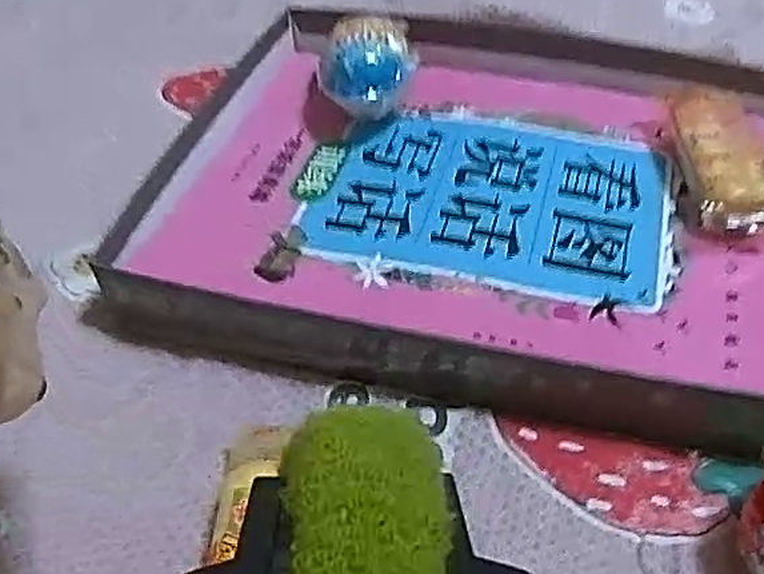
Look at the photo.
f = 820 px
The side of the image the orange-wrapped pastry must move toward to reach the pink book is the left.
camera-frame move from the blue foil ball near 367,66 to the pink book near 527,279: 0.067 m right, 0.108 m down and 0.057 m back
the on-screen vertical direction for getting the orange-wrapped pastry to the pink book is down
